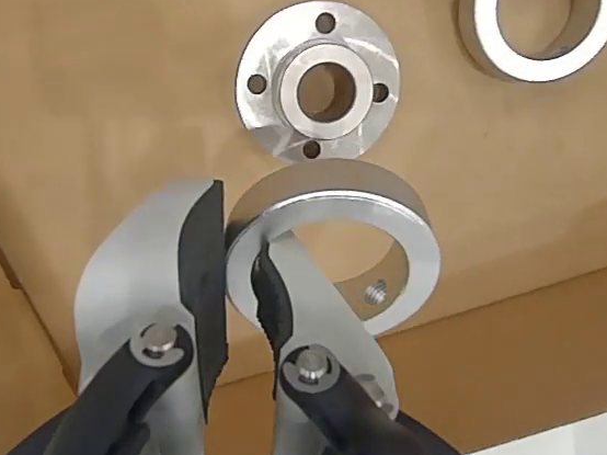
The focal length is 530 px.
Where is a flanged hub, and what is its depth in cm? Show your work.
Location: (274, 66)
Opposite edges: (236, 85), (399, 76)
Apparent span = sqrt((399 - 236)^2 + (85 - 76)^2) = 163 px
Real span: about 5.6 cm
Depth = focal length * real span / apparent span = 530 * 5.6 / 163 = 18.2 cm
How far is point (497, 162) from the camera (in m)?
0.196
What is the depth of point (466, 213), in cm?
20.3
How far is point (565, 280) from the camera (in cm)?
21.2
